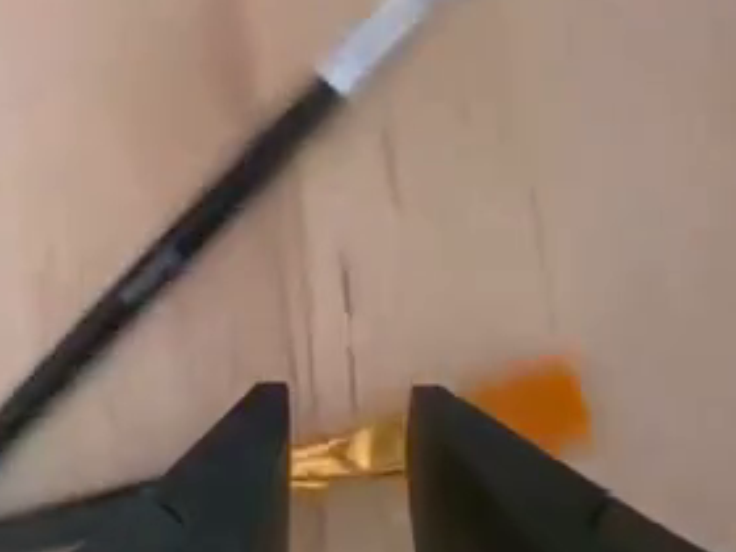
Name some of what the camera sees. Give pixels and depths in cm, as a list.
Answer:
- orange-tipped brush (529,408): 13.9 cm

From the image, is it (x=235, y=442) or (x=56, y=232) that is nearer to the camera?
(x=235, y=442)

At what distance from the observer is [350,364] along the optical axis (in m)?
0.143

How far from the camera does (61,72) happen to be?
0.155 meters

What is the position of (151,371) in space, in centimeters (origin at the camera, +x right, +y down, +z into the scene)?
(-3.8, 1.7, 14.4)

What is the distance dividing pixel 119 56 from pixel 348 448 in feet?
0.269

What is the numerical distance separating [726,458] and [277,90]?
96 millimetres

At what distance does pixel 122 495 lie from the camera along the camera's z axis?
14.0cm

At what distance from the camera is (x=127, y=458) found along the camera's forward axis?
141 millimetres

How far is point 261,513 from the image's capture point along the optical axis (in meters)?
0.074

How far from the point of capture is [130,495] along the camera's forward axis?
14.0cm

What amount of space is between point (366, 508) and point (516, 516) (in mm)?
69

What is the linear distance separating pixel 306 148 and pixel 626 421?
7.0cm

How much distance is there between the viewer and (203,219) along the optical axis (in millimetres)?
146

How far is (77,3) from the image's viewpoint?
15.7cm

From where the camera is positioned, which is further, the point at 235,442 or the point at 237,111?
the point at 237,111

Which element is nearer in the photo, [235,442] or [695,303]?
[235,442]

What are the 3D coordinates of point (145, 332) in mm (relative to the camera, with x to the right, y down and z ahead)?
(-39, 10, 145)
